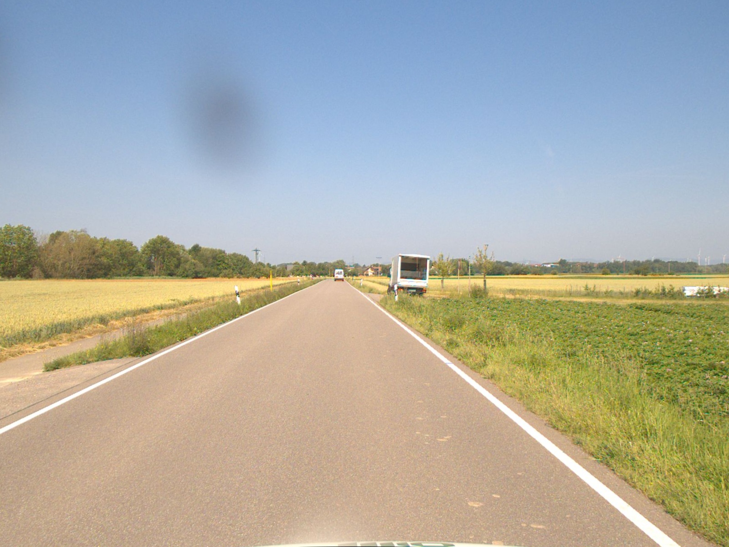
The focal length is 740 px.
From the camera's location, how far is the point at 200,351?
14738 mm

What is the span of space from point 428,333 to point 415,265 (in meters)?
36.8

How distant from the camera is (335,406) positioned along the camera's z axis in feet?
27.2

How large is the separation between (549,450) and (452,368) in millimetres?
5414

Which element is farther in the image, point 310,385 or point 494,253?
point 494,253

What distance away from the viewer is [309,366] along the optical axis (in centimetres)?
1183

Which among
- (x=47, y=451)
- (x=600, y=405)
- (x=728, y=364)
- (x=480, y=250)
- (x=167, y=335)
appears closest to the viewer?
(x=47, y=451)

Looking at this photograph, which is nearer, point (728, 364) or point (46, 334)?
point (728, 364)

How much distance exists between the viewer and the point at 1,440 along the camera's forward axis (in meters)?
7.12

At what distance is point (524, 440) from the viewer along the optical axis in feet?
22.3

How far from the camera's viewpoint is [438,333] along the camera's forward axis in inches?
662

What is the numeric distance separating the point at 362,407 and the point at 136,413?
8.35 feet

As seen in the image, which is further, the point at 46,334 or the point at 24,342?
the point at 46,334

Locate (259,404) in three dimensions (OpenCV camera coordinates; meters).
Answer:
(-1.22, 1.44, 8.53)

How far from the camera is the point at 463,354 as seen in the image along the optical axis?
1330 cm

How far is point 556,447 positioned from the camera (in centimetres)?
655

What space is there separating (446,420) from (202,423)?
2.53m

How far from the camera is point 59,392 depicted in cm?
1013

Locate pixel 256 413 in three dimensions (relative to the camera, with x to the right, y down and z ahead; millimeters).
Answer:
(-1175, 1453, 8023)

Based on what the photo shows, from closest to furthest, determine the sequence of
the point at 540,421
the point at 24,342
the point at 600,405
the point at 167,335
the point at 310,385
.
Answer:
the point at 600,405, the point at 540,421, the point at 310,385, the point at 167,335, the point at 24,342

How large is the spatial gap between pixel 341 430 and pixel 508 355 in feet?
19.0

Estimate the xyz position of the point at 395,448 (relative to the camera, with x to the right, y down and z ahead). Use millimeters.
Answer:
(274, 1473, 6494)

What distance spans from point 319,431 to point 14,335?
1684 centimetres
